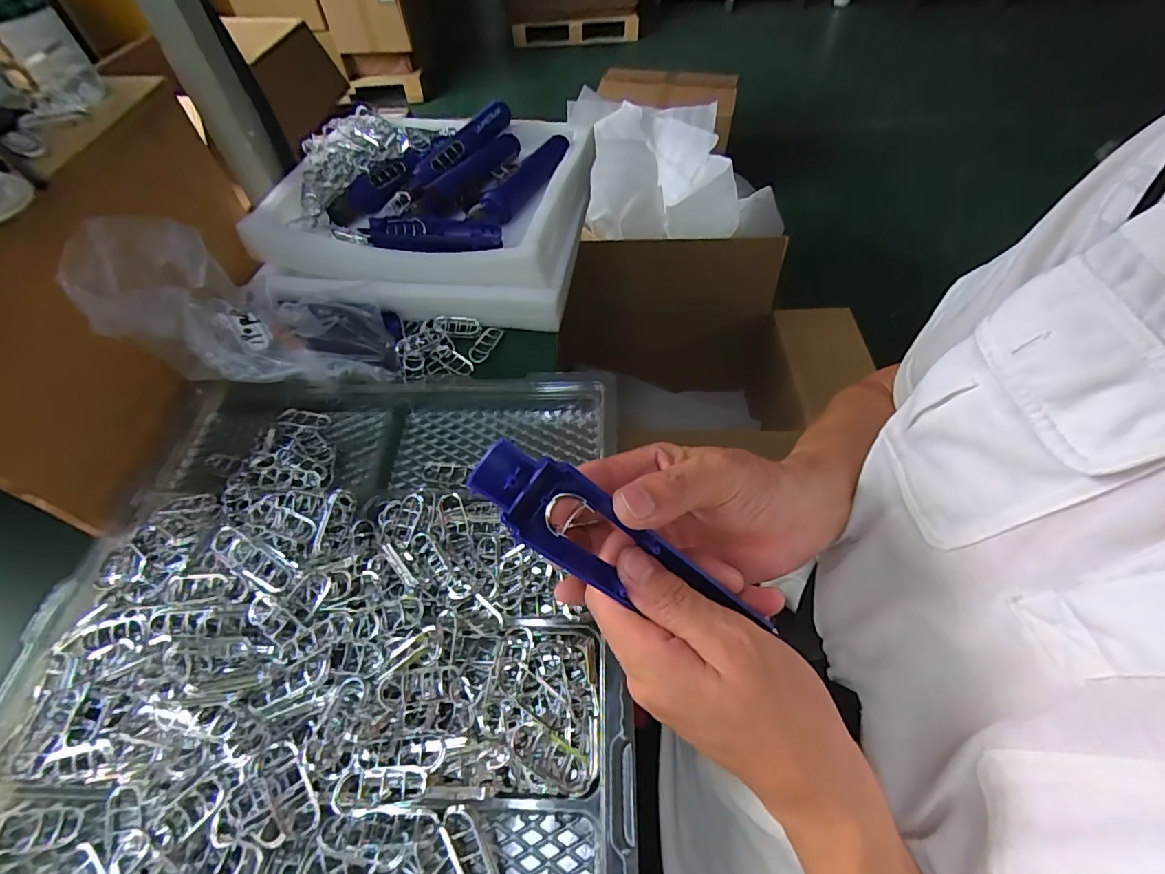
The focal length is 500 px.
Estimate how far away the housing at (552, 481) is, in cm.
23.4
